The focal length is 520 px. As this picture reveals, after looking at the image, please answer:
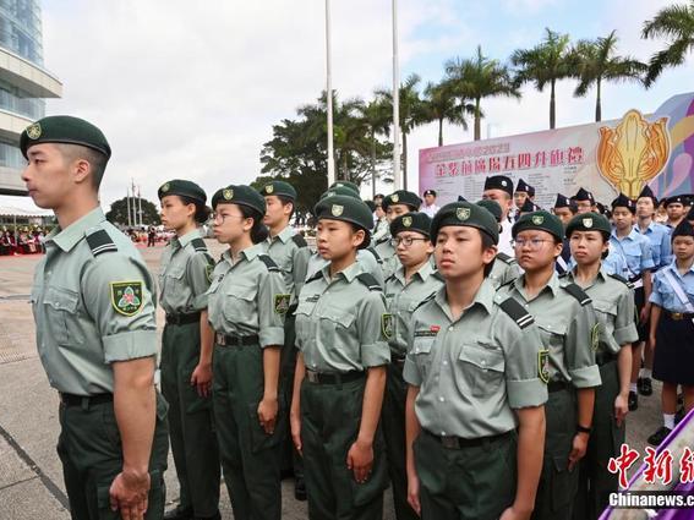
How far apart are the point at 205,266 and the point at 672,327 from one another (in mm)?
3736

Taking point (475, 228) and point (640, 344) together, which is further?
point (640, 344)

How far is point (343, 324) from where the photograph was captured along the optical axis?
100 inches

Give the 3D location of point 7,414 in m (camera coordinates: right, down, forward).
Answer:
(-3.16, 1.44, 4.98)

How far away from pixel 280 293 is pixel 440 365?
1228 millimetres

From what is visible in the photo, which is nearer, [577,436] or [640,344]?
[577,436]

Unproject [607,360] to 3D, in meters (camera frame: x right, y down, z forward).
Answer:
(1.63, 0.63, 3.22)

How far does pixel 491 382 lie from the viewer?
6.41 feet

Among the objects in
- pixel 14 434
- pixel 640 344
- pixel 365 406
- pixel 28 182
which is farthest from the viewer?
pixel 640 344

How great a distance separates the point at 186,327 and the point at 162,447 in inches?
53.1

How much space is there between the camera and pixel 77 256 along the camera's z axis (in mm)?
1889

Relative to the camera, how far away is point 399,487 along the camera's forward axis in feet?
10.1

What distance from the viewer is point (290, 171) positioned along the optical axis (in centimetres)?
5215

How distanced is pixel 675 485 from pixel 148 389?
5.50 ft

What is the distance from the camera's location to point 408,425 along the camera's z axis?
224 centimetres

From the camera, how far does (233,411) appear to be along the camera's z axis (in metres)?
2.93

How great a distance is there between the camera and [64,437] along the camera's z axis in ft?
6.60

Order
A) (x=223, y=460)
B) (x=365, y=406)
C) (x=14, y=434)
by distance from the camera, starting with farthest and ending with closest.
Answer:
(x=14, y=434), (x=223, y=460), (x=365, y=406)

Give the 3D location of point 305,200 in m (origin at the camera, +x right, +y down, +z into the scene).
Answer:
(-4.08, -5.92, 51.70)

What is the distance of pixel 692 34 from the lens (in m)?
16.9

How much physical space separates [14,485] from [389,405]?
8.67 feet

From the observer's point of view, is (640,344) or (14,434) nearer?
(14,434)

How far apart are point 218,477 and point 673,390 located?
3.59 m
